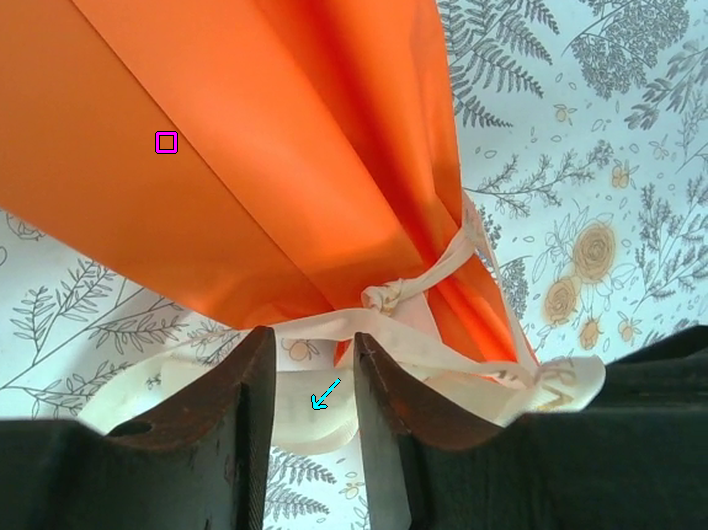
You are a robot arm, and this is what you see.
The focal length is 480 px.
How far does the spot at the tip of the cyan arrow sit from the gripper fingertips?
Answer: 0.035 m away.
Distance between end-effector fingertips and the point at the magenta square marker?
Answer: My estimate: 0.072 m.
